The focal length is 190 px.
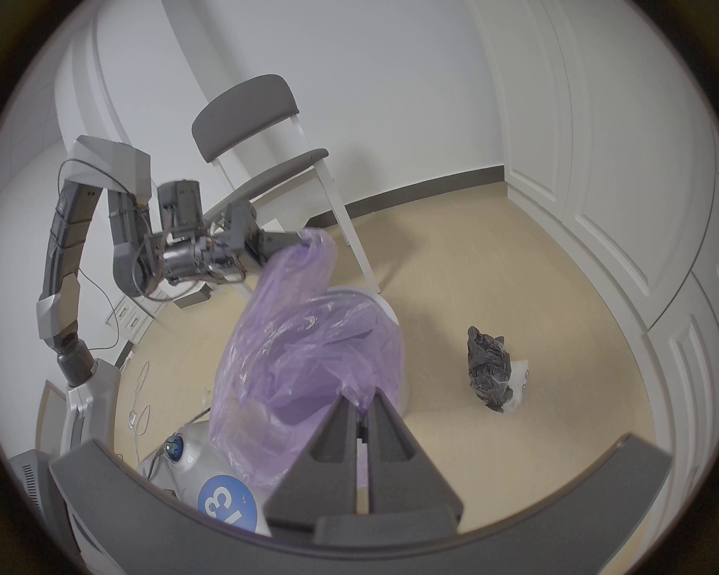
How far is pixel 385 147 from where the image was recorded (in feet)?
2.665

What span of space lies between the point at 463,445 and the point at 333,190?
1.907 ft

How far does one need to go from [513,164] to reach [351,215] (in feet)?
2.788

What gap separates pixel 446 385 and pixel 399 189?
37.03 inches

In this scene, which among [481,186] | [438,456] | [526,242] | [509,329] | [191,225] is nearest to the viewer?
[191,225]

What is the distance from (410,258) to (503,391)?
524 millimetres

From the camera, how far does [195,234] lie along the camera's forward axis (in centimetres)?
19.2

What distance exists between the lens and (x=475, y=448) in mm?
256

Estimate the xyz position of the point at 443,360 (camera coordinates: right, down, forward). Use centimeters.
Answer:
(19.0, 16.3, 40.3)

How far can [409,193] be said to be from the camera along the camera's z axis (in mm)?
964

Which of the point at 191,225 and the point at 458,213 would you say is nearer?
the point at 191,225

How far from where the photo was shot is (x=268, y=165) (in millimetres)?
824

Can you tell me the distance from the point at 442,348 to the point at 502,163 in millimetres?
1036

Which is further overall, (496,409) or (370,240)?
(370,240)

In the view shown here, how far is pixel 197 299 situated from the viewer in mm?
1161

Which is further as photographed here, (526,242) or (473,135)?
(473,135)

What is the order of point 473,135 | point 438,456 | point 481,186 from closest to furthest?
1. point 438,456
2. point 473,135
3. point 481,186

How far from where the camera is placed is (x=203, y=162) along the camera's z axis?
65.4 cm

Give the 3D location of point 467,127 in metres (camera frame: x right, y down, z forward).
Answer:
(0.514, -0.765, 0.680)

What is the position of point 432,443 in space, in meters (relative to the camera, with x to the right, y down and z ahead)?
(0.140, 0.295, 0.294)

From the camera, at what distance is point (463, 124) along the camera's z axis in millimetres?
676

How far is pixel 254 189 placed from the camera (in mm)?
334

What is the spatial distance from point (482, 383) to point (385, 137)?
101.3 centimetres
